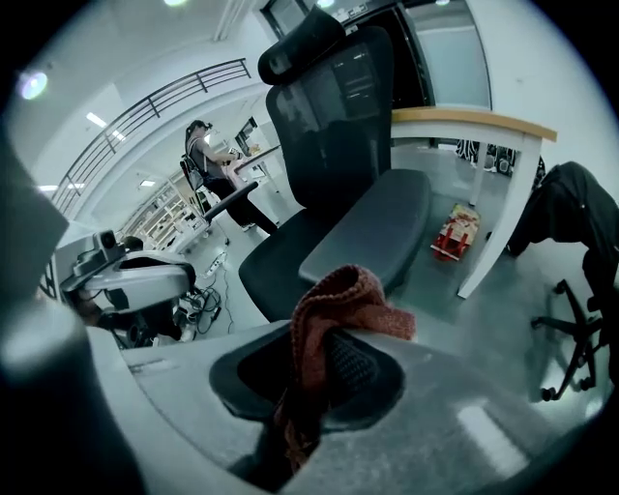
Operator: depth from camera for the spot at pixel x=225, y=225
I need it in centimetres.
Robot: 255.3 centimetres
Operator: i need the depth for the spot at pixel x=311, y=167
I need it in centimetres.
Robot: 49.2 centimetres
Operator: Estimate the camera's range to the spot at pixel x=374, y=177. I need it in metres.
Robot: 0.367 metres
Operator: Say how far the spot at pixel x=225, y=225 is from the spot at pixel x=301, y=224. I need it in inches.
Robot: 99.5 inches
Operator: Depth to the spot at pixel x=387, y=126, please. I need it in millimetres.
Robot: 264 millimetres
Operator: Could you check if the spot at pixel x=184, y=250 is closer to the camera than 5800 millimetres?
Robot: Yes
